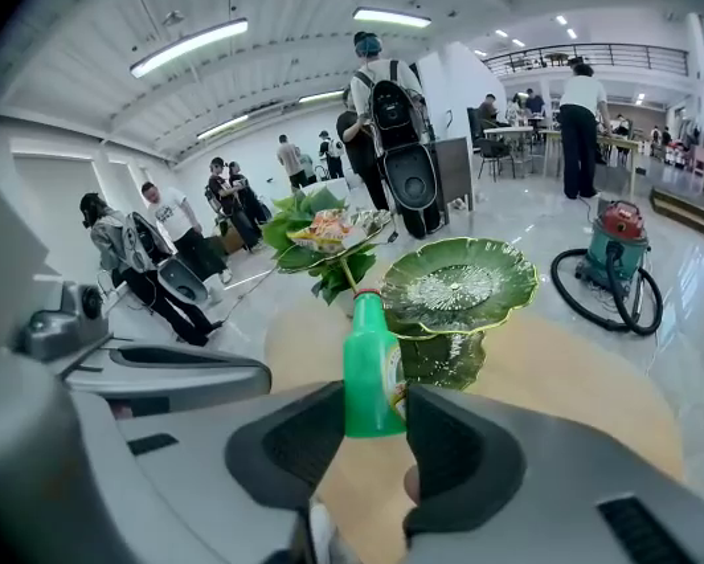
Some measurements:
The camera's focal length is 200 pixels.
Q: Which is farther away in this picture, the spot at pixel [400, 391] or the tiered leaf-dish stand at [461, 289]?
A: tiered leaf-dish stand at [461, 289]
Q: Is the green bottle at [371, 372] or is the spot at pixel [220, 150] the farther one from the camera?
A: spot at pixel [220, 150]
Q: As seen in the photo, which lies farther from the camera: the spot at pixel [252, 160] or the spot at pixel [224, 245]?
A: spot at pixel [252, 160]
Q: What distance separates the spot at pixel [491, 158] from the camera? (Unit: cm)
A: 229.9
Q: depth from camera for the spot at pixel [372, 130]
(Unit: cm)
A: 117.2
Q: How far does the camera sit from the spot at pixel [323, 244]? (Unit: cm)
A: 24.5
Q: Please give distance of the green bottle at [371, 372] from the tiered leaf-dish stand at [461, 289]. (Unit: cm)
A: 20.3
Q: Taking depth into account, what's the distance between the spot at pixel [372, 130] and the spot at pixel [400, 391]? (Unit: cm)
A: 153.6
